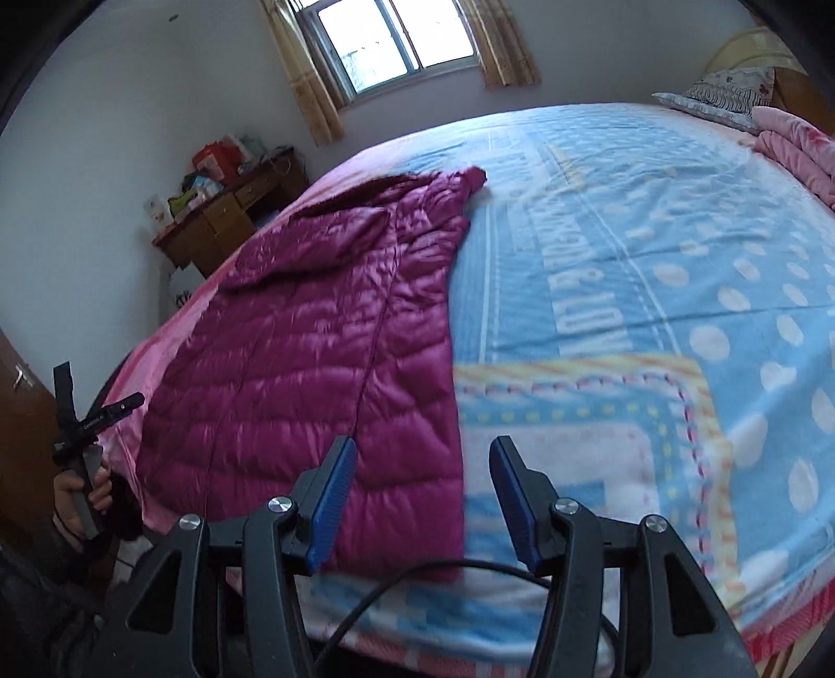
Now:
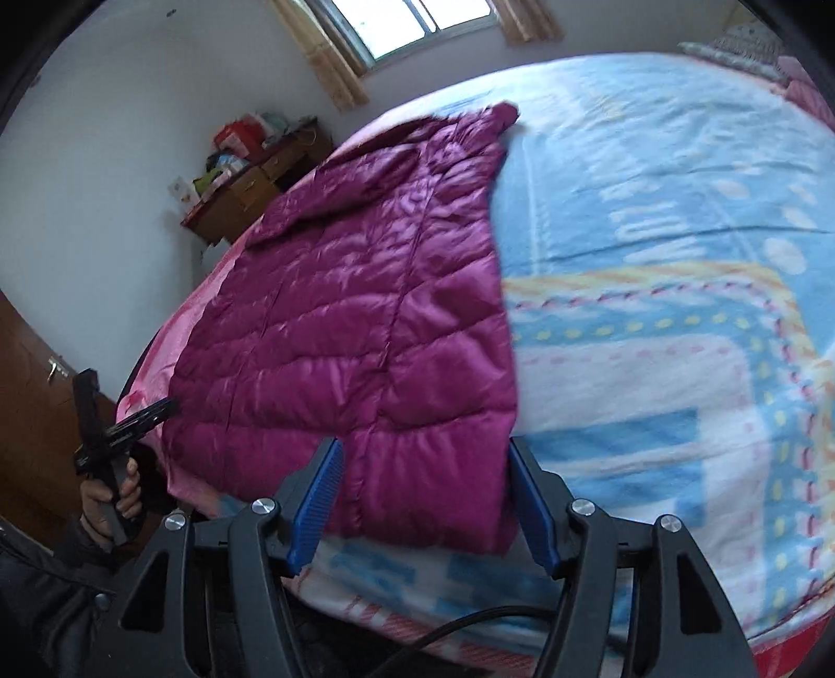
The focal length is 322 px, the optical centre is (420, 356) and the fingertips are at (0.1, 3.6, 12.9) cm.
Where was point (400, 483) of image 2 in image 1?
[370, 531]
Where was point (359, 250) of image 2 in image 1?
[330, 318]
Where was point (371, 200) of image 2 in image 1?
[343, 264]
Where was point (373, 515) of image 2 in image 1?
[348, 556]
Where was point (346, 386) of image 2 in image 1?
[321, 450]
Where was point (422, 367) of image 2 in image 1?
[385, 439]
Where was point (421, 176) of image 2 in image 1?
[389, 243]
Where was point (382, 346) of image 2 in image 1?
[351, 416]
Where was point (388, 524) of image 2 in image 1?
[360, 562]
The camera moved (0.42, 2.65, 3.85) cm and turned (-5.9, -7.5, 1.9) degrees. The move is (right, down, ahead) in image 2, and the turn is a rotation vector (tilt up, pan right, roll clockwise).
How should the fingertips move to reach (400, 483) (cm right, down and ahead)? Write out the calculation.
Match in image 1: (370, 531)
Lens distortion: too large to triangulate
Estimated depth ~ 11.8 cm
Right of the camera ~ -0.8 cm
Down from the camera ~ 4.9 cm
Offset = (right, down, depth) - fingertips = (-0.8, 4.9, 11.8) - (0.1, 3.6, 12.9) = (-0.9, 1.3, -1.1) cm
Between the fingers? yes
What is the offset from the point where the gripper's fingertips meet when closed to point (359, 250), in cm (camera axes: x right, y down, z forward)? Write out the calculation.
Match in image 1: (330, 318)
Lens distortion: too large to triangulate
Estimated depth ~ 23.7 cm
Right of the camera ~ -4.8 cm
Down from the camera ~ -8.3 cm
Offset = (right, down, depth) - fingertips = (-4.8, -8.3, 23.7) - (0.1, 3.6, 12.9) = (-4.9, -11.9, 10.8) cm
Between the fingers? no
